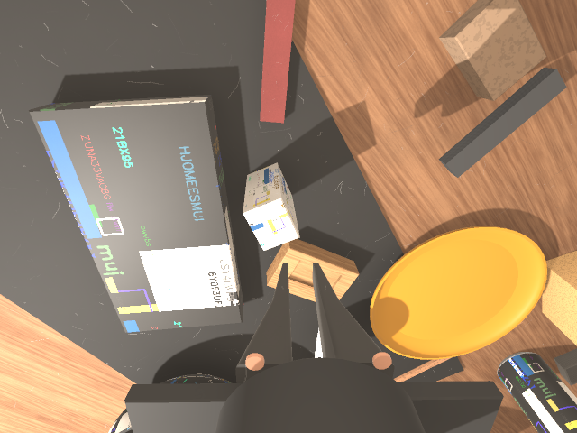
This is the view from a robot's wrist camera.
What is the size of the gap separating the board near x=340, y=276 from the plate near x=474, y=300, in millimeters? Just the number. 26
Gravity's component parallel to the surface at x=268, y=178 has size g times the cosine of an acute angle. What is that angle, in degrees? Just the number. 0
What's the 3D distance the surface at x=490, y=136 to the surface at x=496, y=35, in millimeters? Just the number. 68
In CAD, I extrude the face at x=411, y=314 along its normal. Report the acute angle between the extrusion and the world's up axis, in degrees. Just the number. 0
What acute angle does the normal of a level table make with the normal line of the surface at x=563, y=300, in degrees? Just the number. 90
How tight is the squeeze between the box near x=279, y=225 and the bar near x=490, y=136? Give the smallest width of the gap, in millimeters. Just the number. 118
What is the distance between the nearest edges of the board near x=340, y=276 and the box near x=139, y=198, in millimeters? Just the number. 25
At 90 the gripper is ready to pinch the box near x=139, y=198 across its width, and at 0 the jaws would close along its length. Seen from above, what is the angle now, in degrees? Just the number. 87
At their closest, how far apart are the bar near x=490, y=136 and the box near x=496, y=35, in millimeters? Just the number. 18
